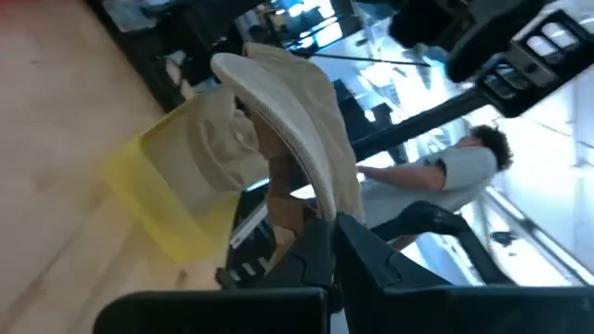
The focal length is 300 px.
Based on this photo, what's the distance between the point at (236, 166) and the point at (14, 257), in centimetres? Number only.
28.8

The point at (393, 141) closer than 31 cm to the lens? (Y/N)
N

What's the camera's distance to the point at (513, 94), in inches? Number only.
7.9

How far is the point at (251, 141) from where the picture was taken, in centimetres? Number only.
51.0

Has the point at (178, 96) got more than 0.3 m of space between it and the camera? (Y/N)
Y

